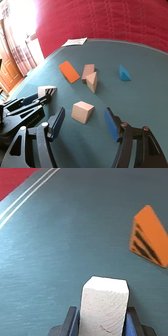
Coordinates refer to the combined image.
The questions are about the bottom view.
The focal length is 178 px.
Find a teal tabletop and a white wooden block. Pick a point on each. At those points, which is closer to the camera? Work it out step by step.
Teal tabletop: pixel (16, 251), depth ≈ 17.2 cm
White wooden block: pixel (103, 314), depth ≈ 11.3 cm
Comparison: 11.3 < 17.2
Closer to the camera: white wooden block
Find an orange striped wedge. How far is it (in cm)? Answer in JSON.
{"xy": [153, 236], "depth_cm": 15.7}
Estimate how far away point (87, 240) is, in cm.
18.5
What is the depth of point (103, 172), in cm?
31.5
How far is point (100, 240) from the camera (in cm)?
18.7
